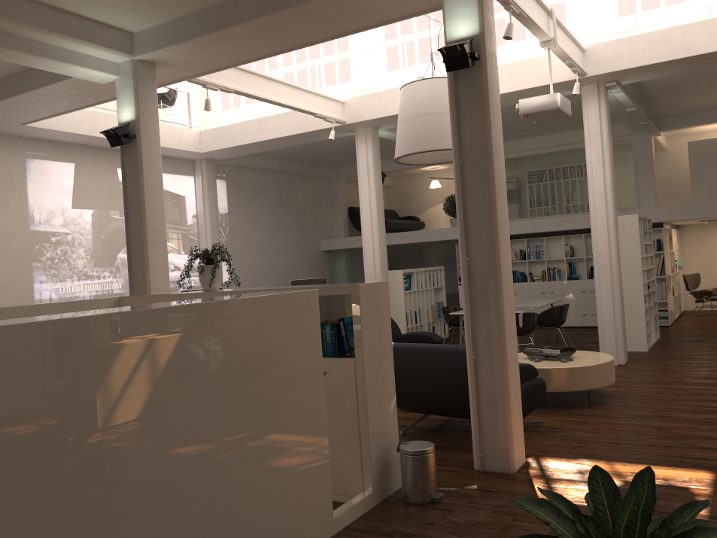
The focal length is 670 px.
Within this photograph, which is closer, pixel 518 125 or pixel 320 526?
pixel 320 526

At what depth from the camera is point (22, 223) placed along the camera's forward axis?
12729 mm

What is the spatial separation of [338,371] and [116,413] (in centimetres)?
260

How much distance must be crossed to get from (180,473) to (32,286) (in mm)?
10433

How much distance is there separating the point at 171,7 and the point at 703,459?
7.61m

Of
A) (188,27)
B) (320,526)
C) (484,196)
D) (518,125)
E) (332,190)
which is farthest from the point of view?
(332,190)

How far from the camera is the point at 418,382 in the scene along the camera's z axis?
7649 mm

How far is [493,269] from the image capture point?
6364 millimetres

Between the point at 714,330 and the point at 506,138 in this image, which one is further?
the point at 506,138

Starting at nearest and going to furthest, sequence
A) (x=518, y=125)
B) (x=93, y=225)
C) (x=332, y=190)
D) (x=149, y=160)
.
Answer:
(x=149, y=160) → (x=93, y=225) → (x=518, y=125) → (x=332, y=190)

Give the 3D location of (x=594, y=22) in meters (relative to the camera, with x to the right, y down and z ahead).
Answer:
(4.29, -4.48, 12.10)

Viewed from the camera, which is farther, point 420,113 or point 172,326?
point 420,113

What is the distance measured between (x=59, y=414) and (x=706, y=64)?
11.4 m

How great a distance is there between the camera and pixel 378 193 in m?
14.3

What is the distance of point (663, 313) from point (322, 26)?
42.4ft

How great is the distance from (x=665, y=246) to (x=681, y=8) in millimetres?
7156

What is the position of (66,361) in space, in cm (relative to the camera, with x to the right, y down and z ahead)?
(-144, 45, 327)

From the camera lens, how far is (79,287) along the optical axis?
45.1 ft

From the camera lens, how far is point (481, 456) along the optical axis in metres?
6.47

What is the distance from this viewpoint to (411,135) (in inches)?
385

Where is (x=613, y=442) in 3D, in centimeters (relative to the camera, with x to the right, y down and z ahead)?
(273, 185, 719)

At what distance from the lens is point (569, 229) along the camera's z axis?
17542 millimetres

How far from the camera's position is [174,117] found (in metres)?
16.3
